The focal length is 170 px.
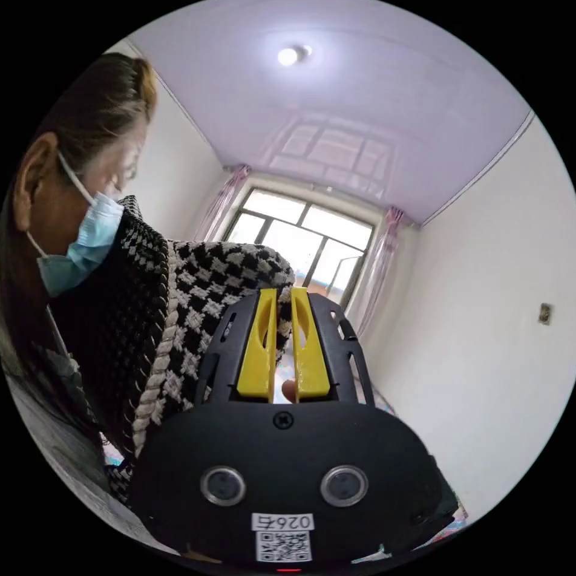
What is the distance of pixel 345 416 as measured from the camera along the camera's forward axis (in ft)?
0.14

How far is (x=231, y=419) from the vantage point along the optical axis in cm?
4.3

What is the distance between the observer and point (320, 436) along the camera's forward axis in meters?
0.04

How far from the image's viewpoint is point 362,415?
0.04m

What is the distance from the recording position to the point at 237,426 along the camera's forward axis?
42mm

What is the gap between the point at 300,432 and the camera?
4.1 centimetres

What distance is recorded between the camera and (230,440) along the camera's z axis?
0.04 m

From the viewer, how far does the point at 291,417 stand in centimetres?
4.5
